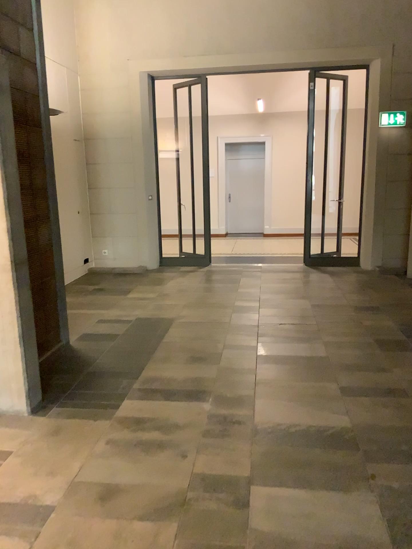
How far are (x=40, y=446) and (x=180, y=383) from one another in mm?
1090

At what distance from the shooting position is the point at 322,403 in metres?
3.05

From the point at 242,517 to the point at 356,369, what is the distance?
1.86 metres

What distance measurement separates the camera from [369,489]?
7.29ft

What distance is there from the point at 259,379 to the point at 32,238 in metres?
2.18

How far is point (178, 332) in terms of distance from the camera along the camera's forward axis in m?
4.52

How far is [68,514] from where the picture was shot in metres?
2.11

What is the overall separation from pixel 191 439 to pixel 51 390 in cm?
124

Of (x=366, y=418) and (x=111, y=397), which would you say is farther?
(x=111, y=397)

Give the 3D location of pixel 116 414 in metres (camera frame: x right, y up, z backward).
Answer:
(-0.58, -0.95, -2.99)

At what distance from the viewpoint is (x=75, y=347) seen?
13.7 ft

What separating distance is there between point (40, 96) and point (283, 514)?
3518mm

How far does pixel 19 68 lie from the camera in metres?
3.57

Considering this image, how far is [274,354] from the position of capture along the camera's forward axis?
12.8 feet

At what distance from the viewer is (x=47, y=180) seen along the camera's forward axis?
389 cm

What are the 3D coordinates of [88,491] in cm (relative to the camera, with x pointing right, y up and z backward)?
(-58, -110, -226)

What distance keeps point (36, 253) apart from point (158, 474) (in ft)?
7.35

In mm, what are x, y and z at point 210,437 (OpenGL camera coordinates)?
(30, -994, -2689)

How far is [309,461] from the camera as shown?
8.02 feet
